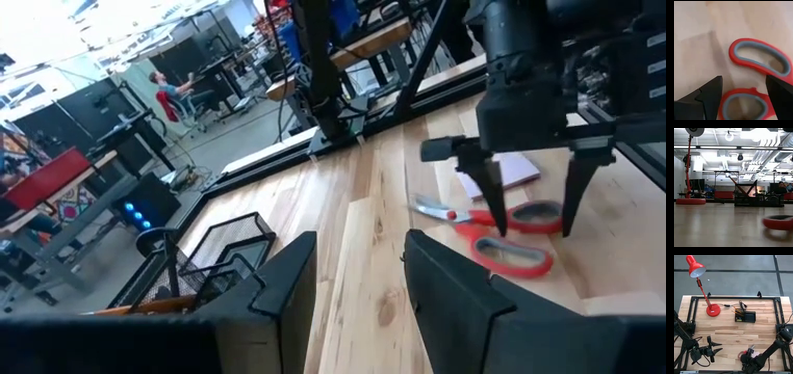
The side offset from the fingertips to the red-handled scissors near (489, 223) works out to six inches to the right.
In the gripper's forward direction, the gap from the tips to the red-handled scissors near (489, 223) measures nine inches.
